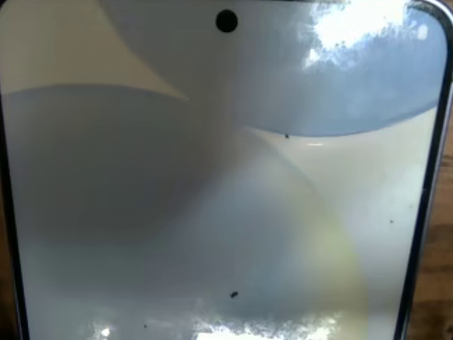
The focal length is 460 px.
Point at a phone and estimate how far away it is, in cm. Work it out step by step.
Location: (220, 114)
Edge pixels: (4, 210), (428, 210)
Size in the image = 428 − 4 = 424 px
Real size ≈ 7.5 cm
Distance = focal length × real size / size in the image = 460 × 7.5 / 424 = 8.1 cm
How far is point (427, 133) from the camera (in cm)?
7.6
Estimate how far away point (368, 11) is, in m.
0.070
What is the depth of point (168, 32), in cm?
7.1
